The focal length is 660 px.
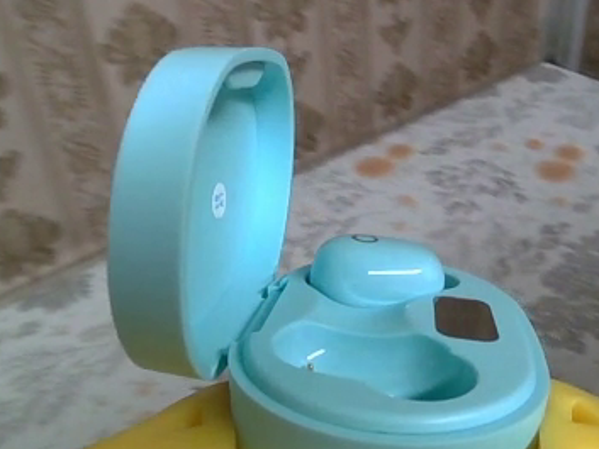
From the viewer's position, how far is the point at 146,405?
461 millimetres

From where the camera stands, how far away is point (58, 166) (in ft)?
1.875

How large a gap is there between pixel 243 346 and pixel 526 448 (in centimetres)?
3.6

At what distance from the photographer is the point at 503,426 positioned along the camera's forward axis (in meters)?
0.068

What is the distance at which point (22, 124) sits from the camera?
540 mm

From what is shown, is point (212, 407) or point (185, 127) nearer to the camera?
point (185, 127)

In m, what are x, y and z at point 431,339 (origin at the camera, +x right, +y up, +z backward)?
(0.017, -0.015, -0.084)

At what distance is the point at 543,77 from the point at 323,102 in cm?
31.0

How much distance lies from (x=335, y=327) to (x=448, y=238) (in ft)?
1.633

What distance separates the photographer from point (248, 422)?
0.247ft

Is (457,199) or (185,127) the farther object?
(457,199)

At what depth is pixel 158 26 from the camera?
562 mm

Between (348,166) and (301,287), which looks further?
(348,166)

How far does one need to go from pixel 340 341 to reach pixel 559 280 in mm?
471

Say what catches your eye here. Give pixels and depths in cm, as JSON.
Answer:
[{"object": "charging case", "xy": [394, 409], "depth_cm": 6.8}]

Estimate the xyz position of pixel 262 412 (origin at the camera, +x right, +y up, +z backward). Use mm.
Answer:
(-4, -20, -72)

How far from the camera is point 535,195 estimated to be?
606mm

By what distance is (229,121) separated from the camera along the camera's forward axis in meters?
0.097
